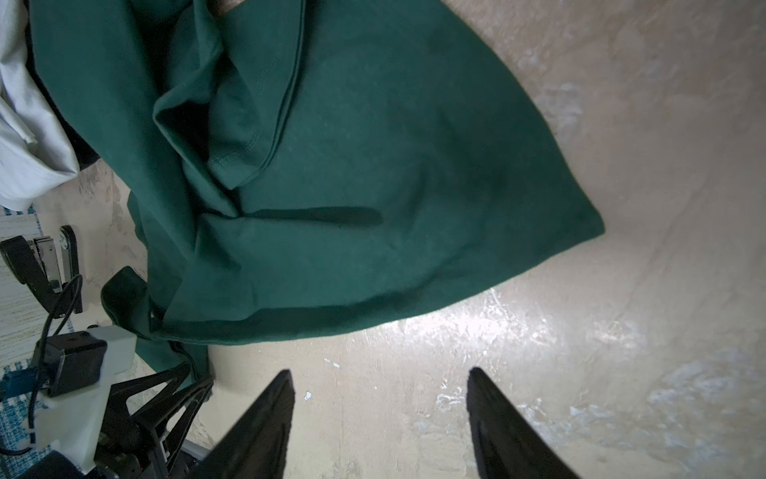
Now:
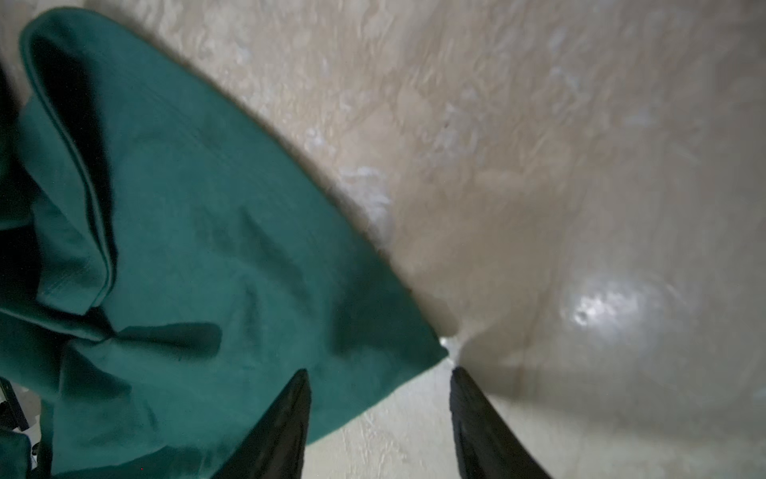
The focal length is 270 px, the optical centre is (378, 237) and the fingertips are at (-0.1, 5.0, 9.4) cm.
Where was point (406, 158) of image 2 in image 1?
[609, 80]
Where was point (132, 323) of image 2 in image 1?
[269, 206]
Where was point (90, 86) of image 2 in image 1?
out of view
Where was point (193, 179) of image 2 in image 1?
[400, 80]
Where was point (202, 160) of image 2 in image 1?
[419, 63]
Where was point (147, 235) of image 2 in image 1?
[323, 126]
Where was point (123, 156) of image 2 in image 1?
[327, 55]
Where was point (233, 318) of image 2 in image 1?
[397, 201]
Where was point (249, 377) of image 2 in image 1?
[387, 256]
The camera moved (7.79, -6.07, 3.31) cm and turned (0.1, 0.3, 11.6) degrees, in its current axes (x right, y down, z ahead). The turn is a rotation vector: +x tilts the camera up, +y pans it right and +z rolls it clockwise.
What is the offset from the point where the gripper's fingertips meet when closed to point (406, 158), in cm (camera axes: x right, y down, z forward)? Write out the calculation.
In image 1: (609, 80)
Lens distortion: small
With the camera's turn undone = (609, 80) rotated by (-0.1, -0.3, -11.6) degrees = (570, 38)
Shift in x = 570 − 406 = 164 px
Pixels from centre = 570 − 378 = 192 px
Depth = (focal length × move right − pixels from centre × move ahead) / shift = (270 × 7.79 − 192 × 3.31) / 164 = (2103.3 − 635.52) / 164 = 1467.78 / 164 = 8.9 cm
Right of the camera ≈ 0.9 cm
Down from the camera ≈ -2.4 cm
Offset = (right, down, depth) − fingertips = (0.9, -2.4, 8.9) − (-0.1, 5.0, 9.4) = (1.0, -7.4, -0.5) cm
Between the fingers? no
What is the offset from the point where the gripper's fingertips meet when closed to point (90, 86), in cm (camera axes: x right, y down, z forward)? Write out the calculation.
In image 1: out of view, so can't triangulate
Depth ≈ 12.3 cm
Right of the camera ≈ -13.2 cm
Down from the camera ≈ -6.5 cm
Offset = (right, down, depth) − fingertips = (-13.2, -6.5, 12.3) − (-0.1, 5.0, 9.4) = (-13.1, -11.5, 2.9) cm
Between the fingers? no
